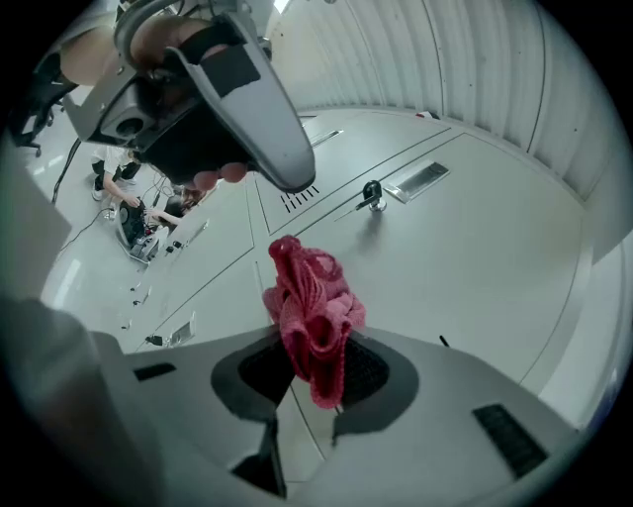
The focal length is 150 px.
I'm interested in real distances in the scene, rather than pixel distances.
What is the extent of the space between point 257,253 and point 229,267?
2.38 inches

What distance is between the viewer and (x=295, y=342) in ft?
0.242

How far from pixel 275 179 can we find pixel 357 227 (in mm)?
117

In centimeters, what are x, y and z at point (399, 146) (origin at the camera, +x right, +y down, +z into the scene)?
(14.8, -18.4, 21.2)

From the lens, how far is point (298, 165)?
0.068 meters

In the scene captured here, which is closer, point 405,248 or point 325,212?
point 405,248

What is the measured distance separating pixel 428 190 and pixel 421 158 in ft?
0.251

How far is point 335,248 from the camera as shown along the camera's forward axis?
16.3 centimetres

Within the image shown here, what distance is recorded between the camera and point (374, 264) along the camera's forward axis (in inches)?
5.36

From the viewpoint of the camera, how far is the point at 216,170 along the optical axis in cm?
7.6

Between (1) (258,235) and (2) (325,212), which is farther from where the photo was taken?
(1) (258,235)

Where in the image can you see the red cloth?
(309, 308)

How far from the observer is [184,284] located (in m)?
0.271

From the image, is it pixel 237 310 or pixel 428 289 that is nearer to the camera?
pixel 428 289

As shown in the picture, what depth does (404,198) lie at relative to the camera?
0.158m

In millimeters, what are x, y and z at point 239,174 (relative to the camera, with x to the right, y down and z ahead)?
(-45, -45, 79)

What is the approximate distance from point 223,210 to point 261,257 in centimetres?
27.2

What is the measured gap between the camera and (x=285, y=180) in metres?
0.070
